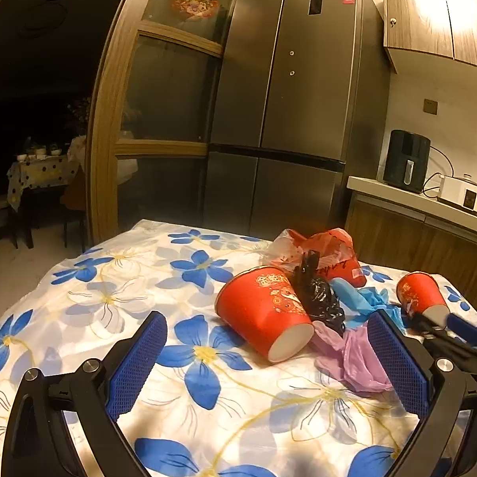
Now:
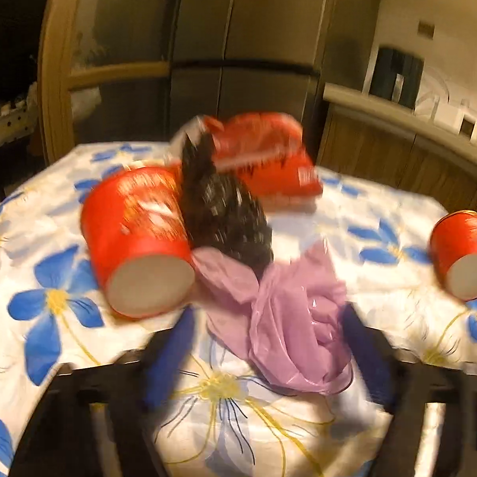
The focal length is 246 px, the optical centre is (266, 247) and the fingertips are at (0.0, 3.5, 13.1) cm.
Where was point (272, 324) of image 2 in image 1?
[358, 358]
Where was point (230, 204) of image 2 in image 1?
[328, 296]
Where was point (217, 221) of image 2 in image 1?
[322, 305]
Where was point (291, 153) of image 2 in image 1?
[348, 258]
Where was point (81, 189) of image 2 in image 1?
[179, 268]
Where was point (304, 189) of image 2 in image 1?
[355, 281]
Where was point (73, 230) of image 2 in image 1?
[193, 303]
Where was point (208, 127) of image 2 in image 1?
[294, 237]
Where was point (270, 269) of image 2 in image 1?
[348, 332]
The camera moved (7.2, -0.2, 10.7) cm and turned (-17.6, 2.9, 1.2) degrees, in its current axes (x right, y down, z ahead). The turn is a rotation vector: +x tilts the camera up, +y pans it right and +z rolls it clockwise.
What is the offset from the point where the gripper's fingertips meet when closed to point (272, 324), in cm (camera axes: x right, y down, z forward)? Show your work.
Same point in image 1: (358, 358)
Lens distortion: too large to triangulate
Depth ≈ 11.4 cm
Right of the camera = (x - centre x) × depth / focal length = (272 - 266) × 11.4 / 246 = 0.3 cm
Down from the camera = (y - centre y) × depth / focal length = (324 - 247) × 11.4 / 246 = 3.6 cm
Offset = (right, down, depth) - fingertips = (0.3, 3.6, 11.4) - (0.0, 3.5, 13.1) = (0.3, 0.1, -1.7) cm
Is that point where the fingertips would close? yes
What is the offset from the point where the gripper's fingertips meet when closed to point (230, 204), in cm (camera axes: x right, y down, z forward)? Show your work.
Same point in image 1: (328, 296)
Lens distortion: small
Without the rotation = (328, 296) rotated by (17.6, -2.9, -1.2) degrees = (314, 218)
Disparity in x = 314 - 230 = 84 px
Pixels from centre = 314 - 266 = 48 px
Depth = (focal length × move right - pixels from centre × move ahead) / disparity = (246 × 7.2 - 48 × 10.7) / 84 = (1771.2 - 513.6) / 84 = 1257.6 / 84 = 15.0 cm
Right of the camera = (x - centre x) × depth / focal length = (230 - 266) × 15.0 / 246 = -2.2 cm
Down from the camera = (y - centre y) × depth / focal length = (204 - 247) × 15.0 / 246 = -2.6 cm
Offset = (right, down, depth) - fingertips = (-2.2, -2.6, 15.0) - (0.0, 3.5, 13.1) = (-2.2, -6.1, 1.9) cm
Is that point where the fingertips would close? no
